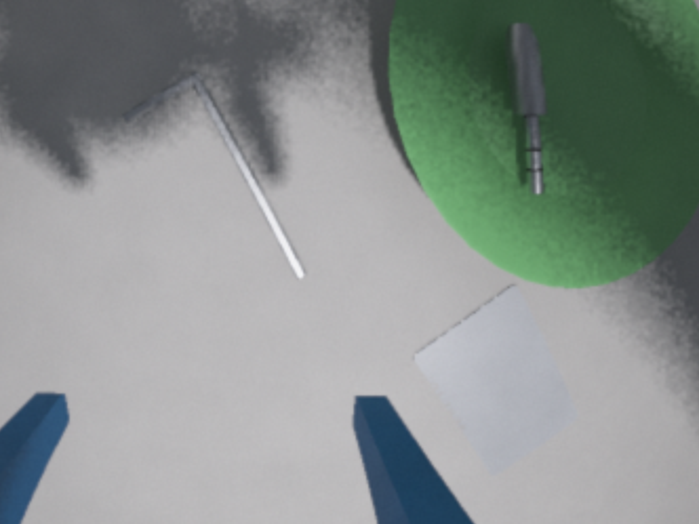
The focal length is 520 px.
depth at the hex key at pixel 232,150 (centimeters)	17.7
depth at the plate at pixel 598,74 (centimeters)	19.0
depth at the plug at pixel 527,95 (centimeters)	17.4
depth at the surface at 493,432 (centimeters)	23.0
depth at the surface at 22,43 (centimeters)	15.6
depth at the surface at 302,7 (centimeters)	17.1
